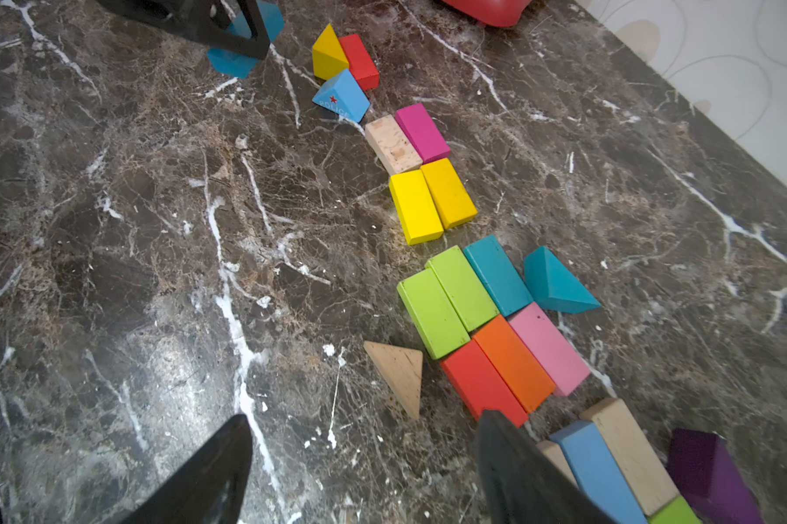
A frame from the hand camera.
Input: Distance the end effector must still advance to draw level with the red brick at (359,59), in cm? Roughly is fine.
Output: 30 cm in the pointing direction.
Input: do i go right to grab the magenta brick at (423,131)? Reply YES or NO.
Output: YES
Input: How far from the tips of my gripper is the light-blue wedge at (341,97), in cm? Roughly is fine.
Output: 28 cm, roughly.
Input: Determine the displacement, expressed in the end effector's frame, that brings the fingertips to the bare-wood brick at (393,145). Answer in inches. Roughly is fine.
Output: In the end effector's own frame, reaching the bare-wood brick at (393,145) takes a move of 1 in to the right, 2 in up and 9 in forward.
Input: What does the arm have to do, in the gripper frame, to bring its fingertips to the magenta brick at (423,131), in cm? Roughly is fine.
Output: Using the gripper's own axes, the move from the fingertips to the magenta brick at (423,131) is 5 cm to the right, 6 cm up and 24 cm forward.
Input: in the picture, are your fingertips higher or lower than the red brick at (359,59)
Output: In the picture, the fingertips appear lower than the red brick at (359,59).
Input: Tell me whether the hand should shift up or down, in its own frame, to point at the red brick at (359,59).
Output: In gripper coordinates, pointing straight at the red brick at (359,59) requires the gripper to move up.
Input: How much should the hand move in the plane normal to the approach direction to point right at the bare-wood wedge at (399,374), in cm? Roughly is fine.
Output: To center the bare-wood wedge at (399,374) on the tool axis, the gripper moves 2 cm to the right and 6 cm down.
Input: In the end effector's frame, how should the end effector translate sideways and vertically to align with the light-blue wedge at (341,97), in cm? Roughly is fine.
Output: The sideways and vertical offset from the gripper's axis to the light-blue wedge at (341,97) is 3 cm to the left and 9 cm up.
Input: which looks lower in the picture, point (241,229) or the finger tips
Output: In the picture, the finger tips appear lower than point (241,229).
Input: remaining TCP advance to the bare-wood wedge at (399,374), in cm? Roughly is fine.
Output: 8 cm along the approach axis.
